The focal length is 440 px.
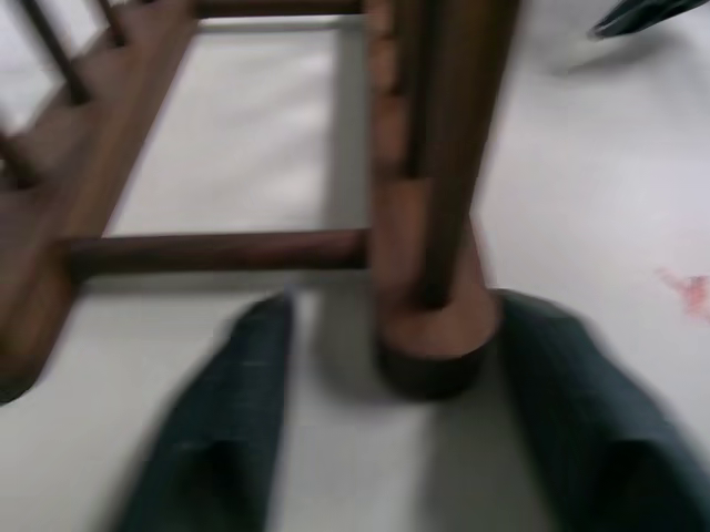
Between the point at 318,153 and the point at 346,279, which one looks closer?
the point at 346,279

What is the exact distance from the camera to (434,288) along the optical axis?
0.083 meters

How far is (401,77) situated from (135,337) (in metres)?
0.106

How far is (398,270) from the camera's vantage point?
9.1 centimetres

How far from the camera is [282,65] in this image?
182 mm

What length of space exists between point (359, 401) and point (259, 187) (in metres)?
0.074

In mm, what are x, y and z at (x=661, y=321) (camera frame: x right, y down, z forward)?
(73, 13, 103)

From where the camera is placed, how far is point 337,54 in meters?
0.186

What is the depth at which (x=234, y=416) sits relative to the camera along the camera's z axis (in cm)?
6.6

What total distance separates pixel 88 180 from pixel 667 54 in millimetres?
219

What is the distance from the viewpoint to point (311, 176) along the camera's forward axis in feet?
0.447

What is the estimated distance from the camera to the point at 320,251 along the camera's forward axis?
0.369 ft

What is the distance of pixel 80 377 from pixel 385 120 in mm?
104

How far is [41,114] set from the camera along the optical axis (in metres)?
0.141

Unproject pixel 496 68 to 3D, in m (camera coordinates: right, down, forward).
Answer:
(0.019, -0.027, 0.058)

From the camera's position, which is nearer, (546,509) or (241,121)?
(546,509)

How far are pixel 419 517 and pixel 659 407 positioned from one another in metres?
0.043

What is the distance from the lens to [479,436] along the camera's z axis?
85 millimetres

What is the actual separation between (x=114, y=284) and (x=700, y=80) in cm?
21.5

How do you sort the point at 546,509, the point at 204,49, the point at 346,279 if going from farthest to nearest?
the point at 204,49 → the point at 346,279 → the point at 546,509

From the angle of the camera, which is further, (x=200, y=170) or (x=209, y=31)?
(x=209, y=31)

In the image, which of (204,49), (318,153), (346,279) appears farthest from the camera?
(204,49)

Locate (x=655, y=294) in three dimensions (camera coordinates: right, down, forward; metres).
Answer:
(0.075, 0.007, 0.108)
